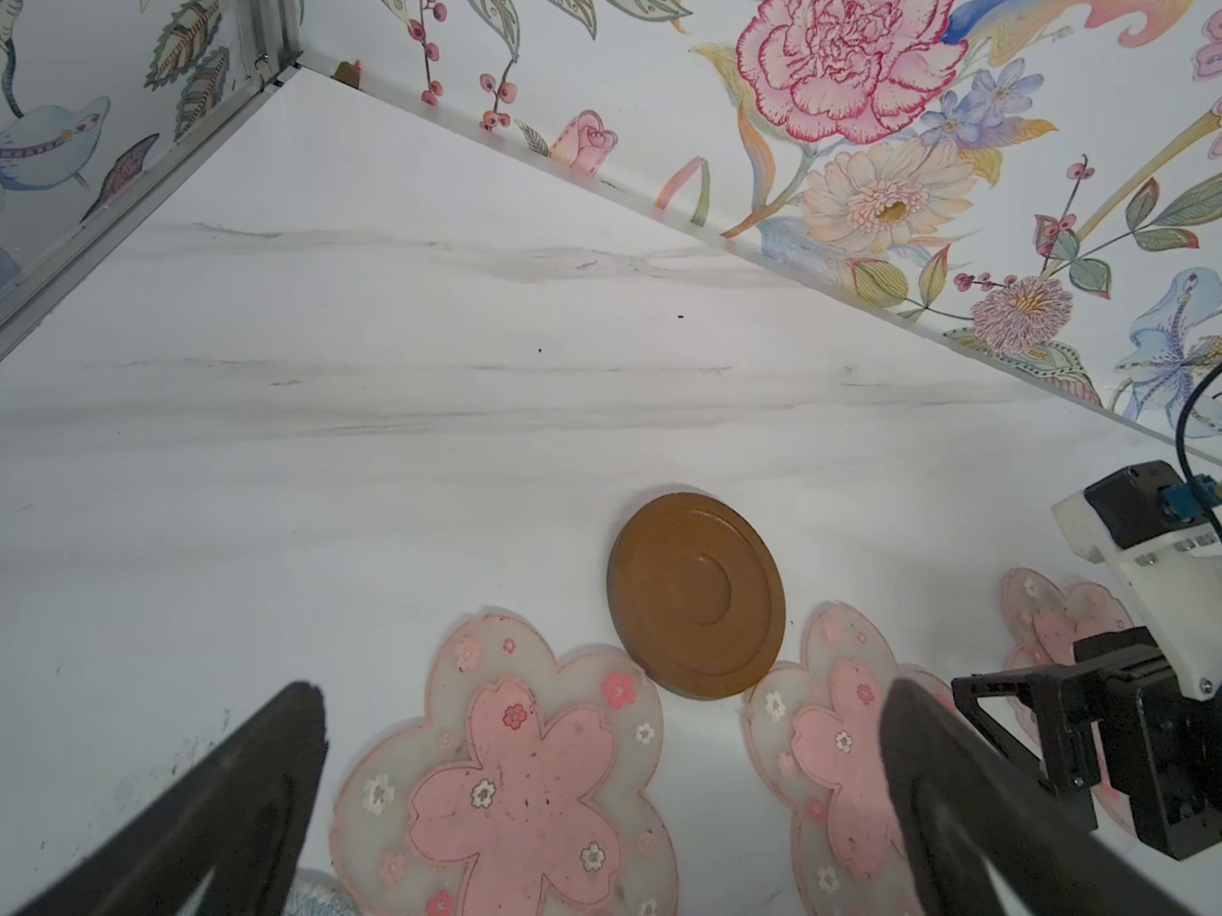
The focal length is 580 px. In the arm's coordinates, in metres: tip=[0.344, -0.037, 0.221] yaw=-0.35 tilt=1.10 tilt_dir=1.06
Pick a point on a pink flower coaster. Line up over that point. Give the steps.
Pink flower coaster: at (494, 811)
Spot straight below the gripper: (458, 788)
Gap right in the image ~ 0.017 m
Gap up in the image ~ -0.009 m
Image right, in the arm's axes = (cos(yaw), sin(yaw)) = (cos(-0.35), sin(-0.35)) = (0.939, -0.343)
Image up, in the arm's axes = (-sin(yaw), cos(yaw)) = (0.343, 0.939)
Move = gap right * image right + gap up * image up = 0.017 * (0.939, -0.343) + (-0.009) * (0.343, 0.939) = (0.013, -0.014) m
Target = tip + move = (0.344, -0.037) + (0.013, -0.014) = (0.357, -0.051) m
Distance to move = sqrt(0.013**2 + (-0.014)**2) = 0.019 m
Lined up to begin with (within 0.02 m)? 0.019 < 0.02, so yes
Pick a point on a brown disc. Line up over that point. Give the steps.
Brown disc: at (693, 586)
Spot straight below the gripper: (458, 788)
Gap right in the image ~ 0.123 m
Gap up in the image ~ 0.093 m
Image right, in the arm's axes = (cos(yaw), sin(yaw)) = (cos(-0.35), sin(-0.35)) = (0.939, -0.343)
Image up, in the arm's axes = (-sin(yaw), cos(yaw)) = (0.343, 0.939)
Move = gap right * image right + gap up * image up = 0.123 * (0.939, -0.343) + 0.093 * (0.343, 0.939) = (0.147, 0.045) m
Target = tip + move = (0.344, -0.037) + (0.147, 0.045) = (0.491, 0.008) m
Distance to move = sqrt(0.147**2 + 0.045**2) = 0.154 m
Lined up to begin with (within 0.02 m)? 0.154 >= 0.02, so no
